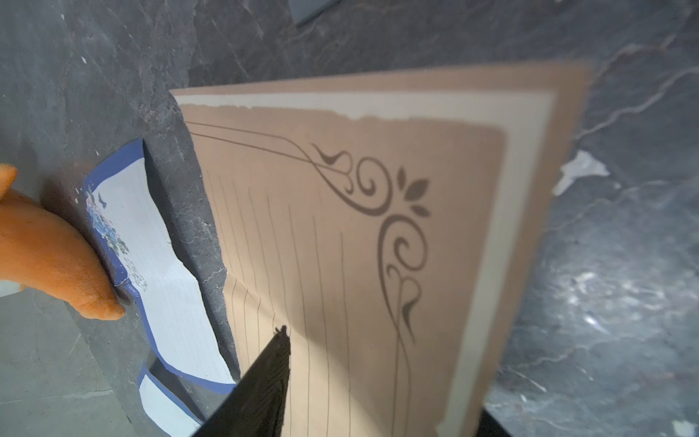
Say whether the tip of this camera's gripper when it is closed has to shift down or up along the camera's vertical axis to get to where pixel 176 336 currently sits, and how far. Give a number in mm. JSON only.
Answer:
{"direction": "down", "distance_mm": 45}

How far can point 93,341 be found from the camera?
1.118 ft

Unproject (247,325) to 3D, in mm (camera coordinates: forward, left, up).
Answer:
(140, 58, -62)

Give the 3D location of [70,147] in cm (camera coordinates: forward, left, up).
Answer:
(18.6, 21.3, 4.4)

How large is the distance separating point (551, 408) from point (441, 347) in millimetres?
43

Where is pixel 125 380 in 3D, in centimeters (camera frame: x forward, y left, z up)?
(32.2, 29.5, -21.2)

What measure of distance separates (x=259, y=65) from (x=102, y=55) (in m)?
0.114

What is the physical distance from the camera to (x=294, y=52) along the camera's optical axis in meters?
0.083

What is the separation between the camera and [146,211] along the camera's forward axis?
0.156 meters

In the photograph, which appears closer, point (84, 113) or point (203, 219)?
point (203, 219)

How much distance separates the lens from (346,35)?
0.074 metres

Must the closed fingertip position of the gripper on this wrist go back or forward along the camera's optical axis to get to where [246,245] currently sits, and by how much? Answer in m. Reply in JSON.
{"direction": "forward", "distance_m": 0.024}

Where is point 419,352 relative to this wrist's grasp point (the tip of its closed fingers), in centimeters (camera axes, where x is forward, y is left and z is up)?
(-1.2, -2.4, 0.5)

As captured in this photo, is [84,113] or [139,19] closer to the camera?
[139,19]

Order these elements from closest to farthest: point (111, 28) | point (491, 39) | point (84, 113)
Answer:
point (491, 39)
point (111, 28)
point (84, 113)

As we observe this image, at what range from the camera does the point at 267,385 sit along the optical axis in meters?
0.072

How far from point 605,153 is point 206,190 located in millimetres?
150

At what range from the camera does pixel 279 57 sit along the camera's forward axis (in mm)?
86

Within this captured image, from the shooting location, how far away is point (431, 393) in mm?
72

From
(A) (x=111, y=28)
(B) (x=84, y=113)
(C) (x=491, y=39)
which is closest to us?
(C) (x=491, y=39)

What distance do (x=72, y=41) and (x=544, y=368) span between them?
0.886 feet

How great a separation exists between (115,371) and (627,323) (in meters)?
0.507

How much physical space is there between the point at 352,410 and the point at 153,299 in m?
0.182

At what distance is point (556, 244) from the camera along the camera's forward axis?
0.215 ft

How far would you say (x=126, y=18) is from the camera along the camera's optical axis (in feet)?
0.379

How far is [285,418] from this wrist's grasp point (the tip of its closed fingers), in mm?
90

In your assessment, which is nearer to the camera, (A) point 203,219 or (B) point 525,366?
(B) point 525,366
